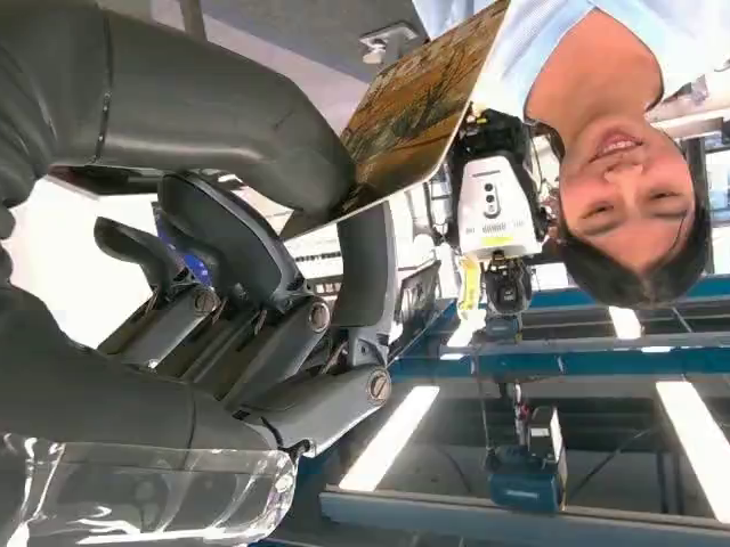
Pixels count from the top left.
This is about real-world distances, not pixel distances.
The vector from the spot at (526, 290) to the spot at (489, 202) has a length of 0.42 m.
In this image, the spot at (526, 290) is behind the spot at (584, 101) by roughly 1.37 m.
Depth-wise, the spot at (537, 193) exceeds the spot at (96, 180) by 0.71 m.
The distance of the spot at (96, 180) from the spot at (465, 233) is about 1.25 m.
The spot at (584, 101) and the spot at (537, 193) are 1.28 m apart.
